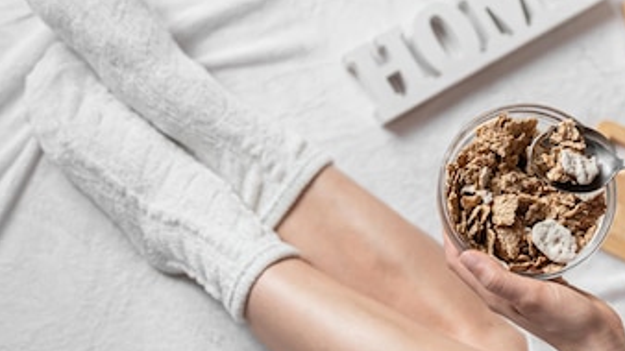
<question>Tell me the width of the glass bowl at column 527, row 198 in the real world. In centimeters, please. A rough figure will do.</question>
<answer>12 cm</answer>
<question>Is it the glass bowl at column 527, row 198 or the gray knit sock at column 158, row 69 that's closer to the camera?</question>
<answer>the glass bowl</answer>
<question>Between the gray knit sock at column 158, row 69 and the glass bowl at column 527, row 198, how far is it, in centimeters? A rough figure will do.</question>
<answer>40 cm</answer>
